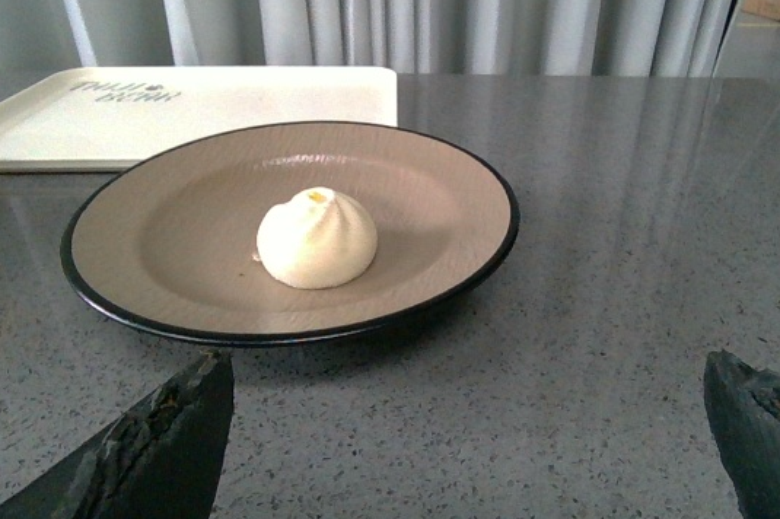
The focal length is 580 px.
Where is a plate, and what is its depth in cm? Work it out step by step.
Pixel: (156, 248)
Edge pixels: (61, 257), (516, 209)
Span in pixels = √((516 - 61)² + (257 - 209)²) = 458 px
True span ≈ 21.5 cm
Distance from the camera = focal length × true span / span in pixels = 580 × 21.5 / 458 = 27.2 cm
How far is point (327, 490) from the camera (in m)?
0.208
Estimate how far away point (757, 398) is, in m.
0.086
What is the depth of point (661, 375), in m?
0.261
